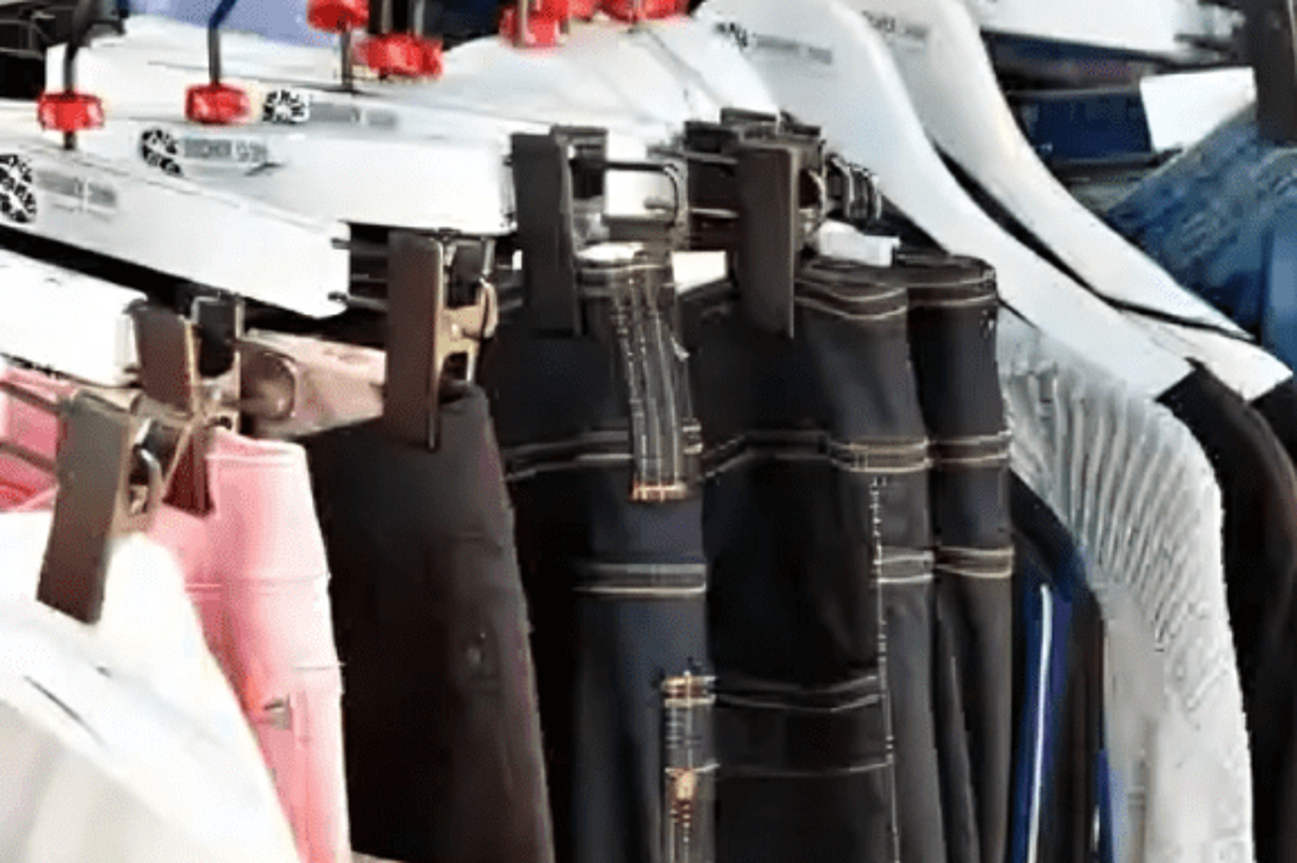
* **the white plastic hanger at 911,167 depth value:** 1.95 m
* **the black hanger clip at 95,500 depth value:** 1.49 m
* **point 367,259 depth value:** 1.66 m
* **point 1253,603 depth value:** 1.93 m
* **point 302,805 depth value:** 1.54 m
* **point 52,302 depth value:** 1.57 m
